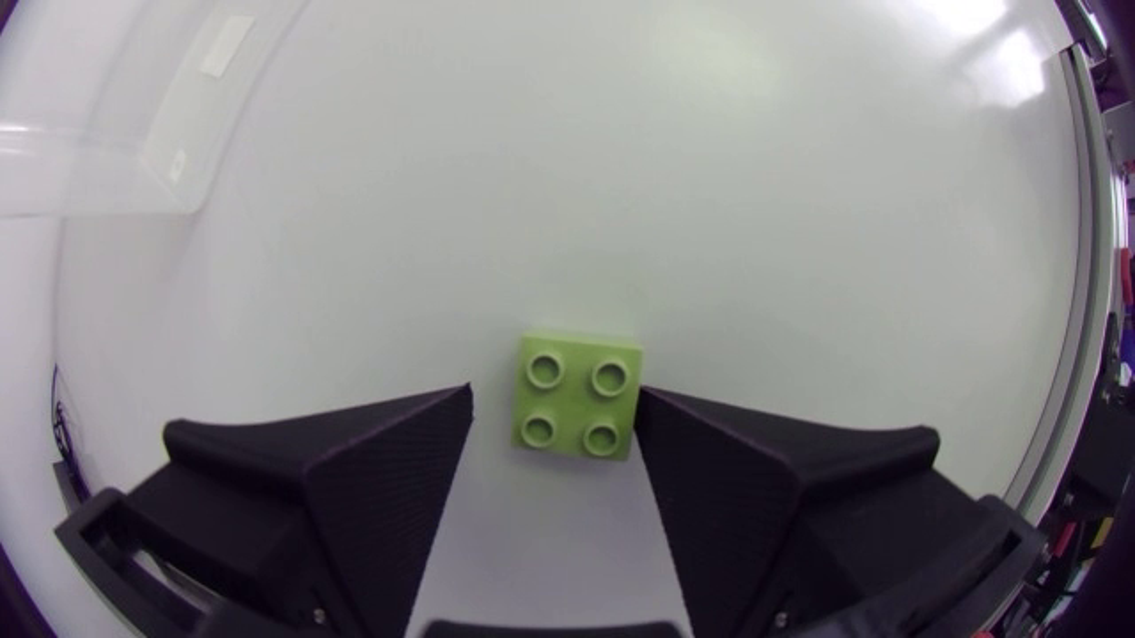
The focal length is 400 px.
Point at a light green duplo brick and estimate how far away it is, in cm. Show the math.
Position in the image: (577, 397)
Edges: (515, 385), (635, 400)
Span in pixels = sqrt((635 - 515)^2 + (400 - 385)^2) = 121 px
Actual span ≈ 3.1 cm
Distance from the camera = focal length * actual span / span in pixels = 400 * 3.1 / 121 = 10.2 cm
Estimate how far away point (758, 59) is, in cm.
10.8
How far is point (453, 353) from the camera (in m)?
0.123
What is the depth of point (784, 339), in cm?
10.8
